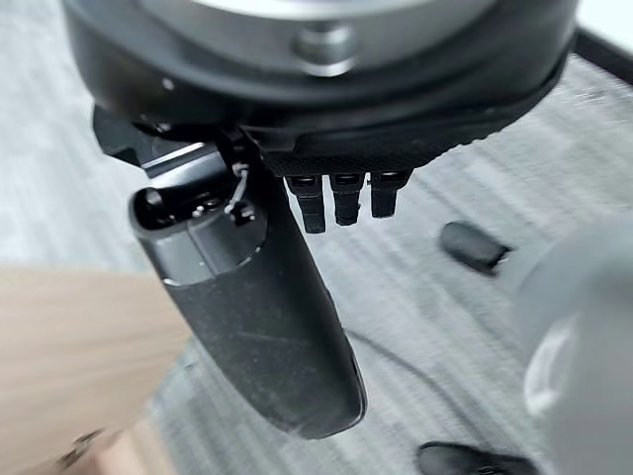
Quick one: depth of the surface at <444, 230>? Give it in centimeters. Reply in plain English. -> The camera is 55.5 centimetres from the surface at <444, 230>.
Estimate how far from the lens the surface at <319, 338> is. Give it in centimeters. Reply in plain English. -> About 6.6 centimetres from the camera.
Need the farther of the surface at <136, 116> and the surface at <458, 455> from the camera. Reply in plain English. -> My answer is the surface at <458, 455>.
How far off is the surface at <506, 336> from whoever took this picture? Give it in centimeters. Reply in plain English. -> The depth is 49.7 centimetres.
What's the range from the camera to the surface at <391, 268>? Give it in centimeters. Reply in plain English. -> It's about 58.8 centimetres away.
Report the depth value at the surface at <589, 100>. Give it in centimeters. Reply in plain English. -> I'd estimate 49.4 centimetres.
